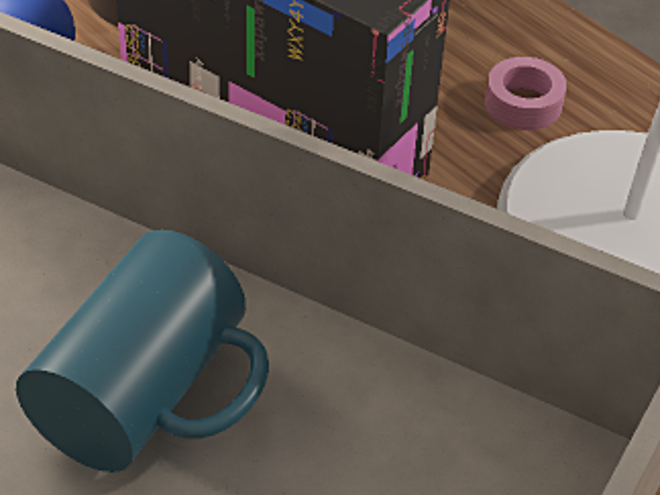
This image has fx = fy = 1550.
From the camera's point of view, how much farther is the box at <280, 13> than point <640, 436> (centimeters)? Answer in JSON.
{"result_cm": 18.0}
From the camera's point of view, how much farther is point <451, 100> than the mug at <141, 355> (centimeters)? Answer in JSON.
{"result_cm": 24.6}
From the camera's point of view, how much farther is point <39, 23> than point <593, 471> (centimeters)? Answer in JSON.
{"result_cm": 15.5}
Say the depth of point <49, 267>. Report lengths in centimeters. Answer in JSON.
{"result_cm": 91.8}
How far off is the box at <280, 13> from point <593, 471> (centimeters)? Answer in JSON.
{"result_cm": 30.8}
